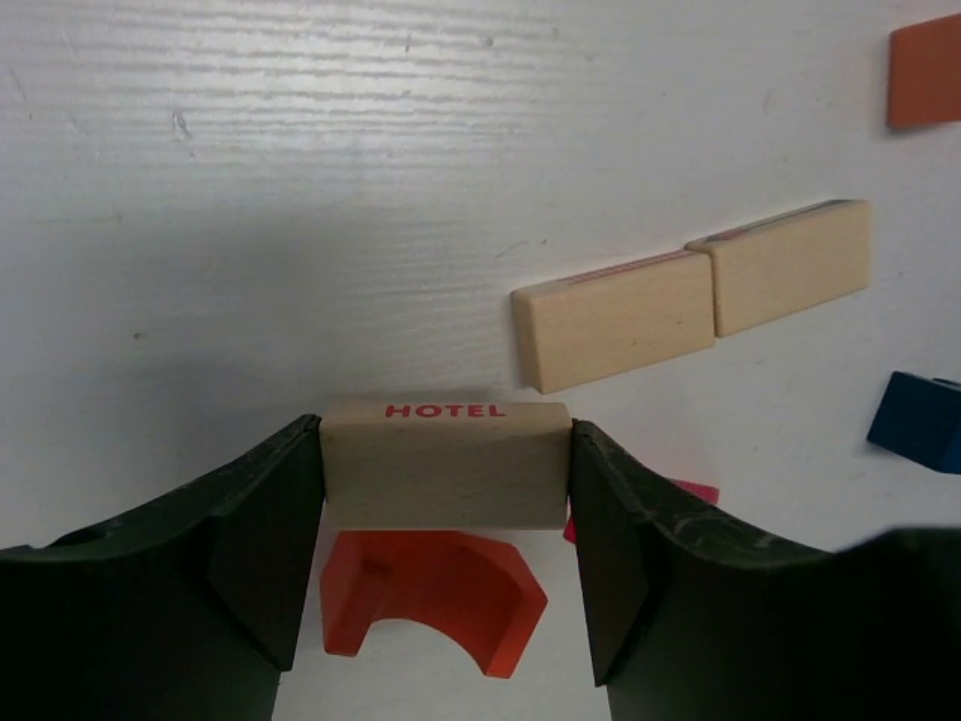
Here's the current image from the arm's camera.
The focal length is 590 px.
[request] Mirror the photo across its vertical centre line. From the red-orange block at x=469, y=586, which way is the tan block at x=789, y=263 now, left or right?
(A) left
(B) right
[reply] A
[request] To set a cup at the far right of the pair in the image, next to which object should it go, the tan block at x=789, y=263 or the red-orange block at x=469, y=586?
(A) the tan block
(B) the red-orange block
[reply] A
